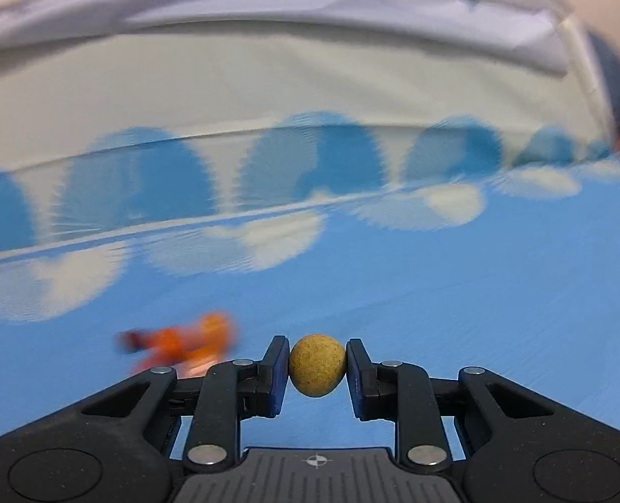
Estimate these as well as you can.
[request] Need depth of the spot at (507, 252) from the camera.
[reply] 0.453 metres.
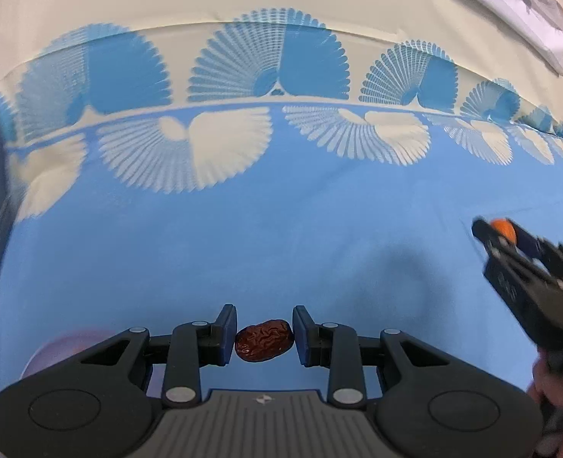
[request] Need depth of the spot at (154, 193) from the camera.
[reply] 0.339 metres.
